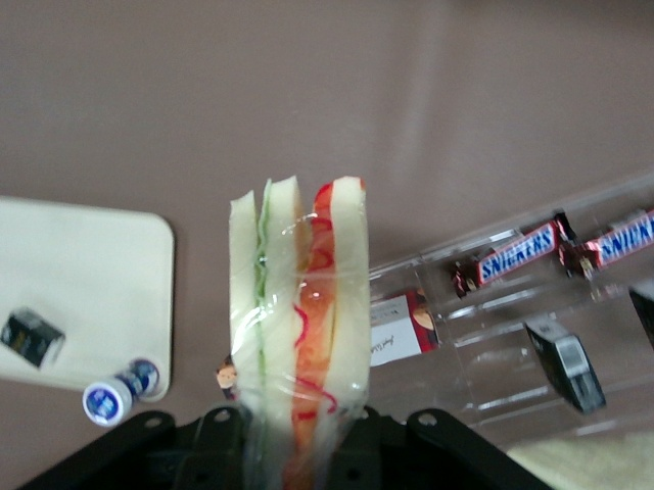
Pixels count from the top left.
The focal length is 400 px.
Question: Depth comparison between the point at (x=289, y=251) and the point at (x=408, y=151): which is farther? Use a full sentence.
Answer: Of the point at (x=289, y=251) and the point at (x=408, y=151), the one farther from the camera is the point at (x=408, y=151).

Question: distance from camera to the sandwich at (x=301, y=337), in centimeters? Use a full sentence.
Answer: The estimated depth of the sandwich at (x=301, y=337) from the camera is 10.9 centimeters.

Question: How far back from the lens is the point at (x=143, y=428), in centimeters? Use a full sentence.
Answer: In this image, the depth of the point at (x=143, y=428) is roughly 10.1 centimeters.

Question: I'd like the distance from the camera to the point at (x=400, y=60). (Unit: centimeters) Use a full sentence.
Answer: Judging by eye, the point at (x=400, y=60) is 46.4 centimeters from the camera.

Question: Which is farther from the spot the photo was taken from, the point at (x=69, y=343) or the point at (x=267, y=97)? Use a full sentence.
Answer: Measured from the camera, the farther of the point at (x=69, y=343) and the point at (x=267, y=97) is the point at (x=69, y=343).

